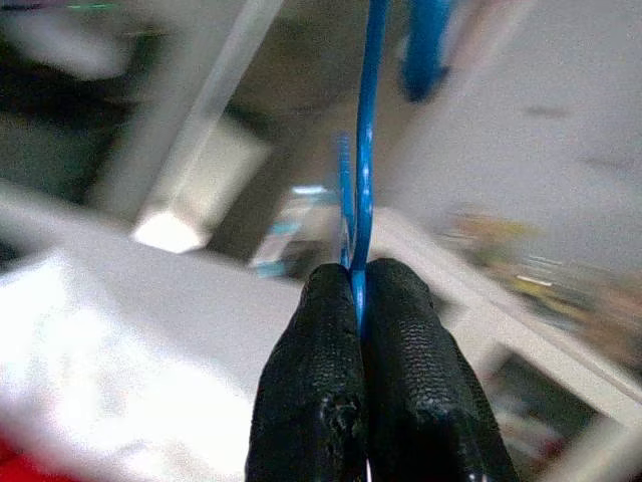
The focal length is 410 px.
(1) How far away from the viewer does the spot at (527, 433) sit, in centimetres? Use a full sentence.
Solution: The distance from the camera to the spot at (527, 433) is 98.3 centimetres.
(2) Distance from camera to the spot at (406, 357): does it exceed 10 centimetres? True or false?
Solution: false
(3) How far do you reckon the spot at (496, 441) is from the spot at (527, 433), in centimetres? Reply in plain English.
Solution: Straight-line distance, the spot at (496, 441) to the spot at (527, 433): 113.4 centimetres.
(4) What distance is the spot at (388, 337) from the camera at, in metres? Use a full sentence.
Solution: The spot at (388, 337) appears at a camera distance of 0.068 metres.
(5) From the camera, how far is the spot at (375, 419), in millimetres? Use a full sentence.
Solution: The distance from the camera to the spot at (375, 419) is 62 millimetres.
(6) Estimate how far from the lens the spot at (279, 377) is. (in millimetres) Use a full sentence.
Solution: The z-distance from the camera to the spot at (279, 377) is 62 millimetres.
